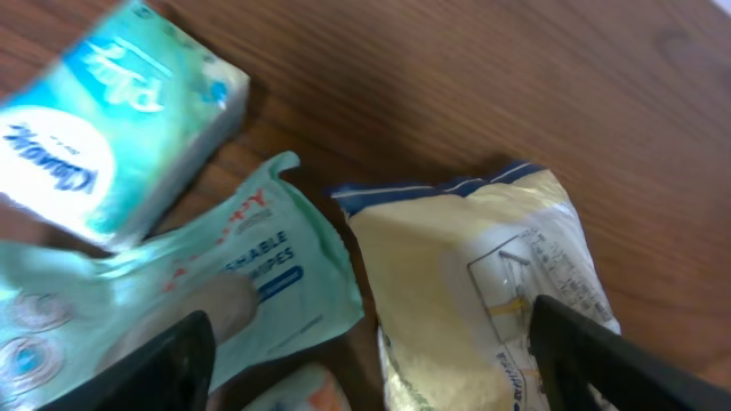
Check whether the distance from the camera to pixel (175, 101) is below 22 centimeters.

yes

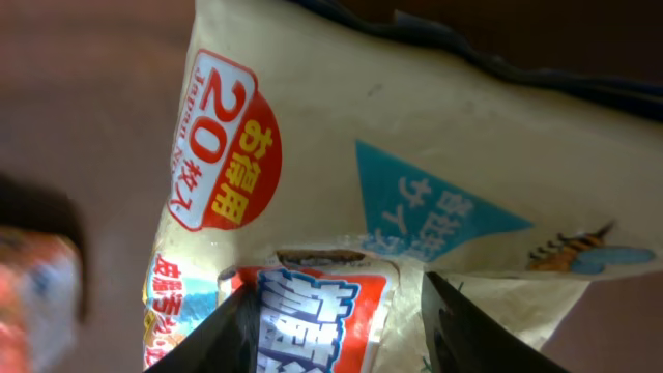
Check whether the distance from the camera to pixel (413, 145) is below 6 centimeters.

no

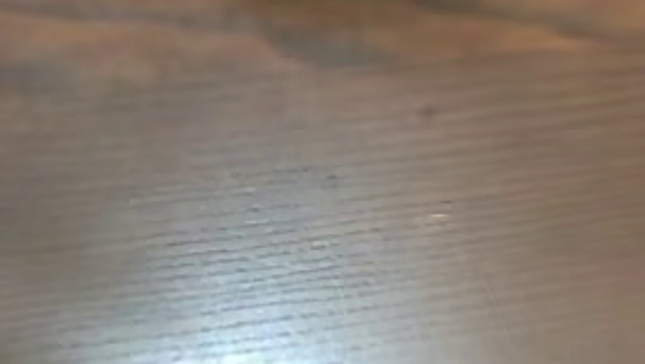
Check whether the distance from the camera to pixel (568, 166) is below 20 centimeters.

no

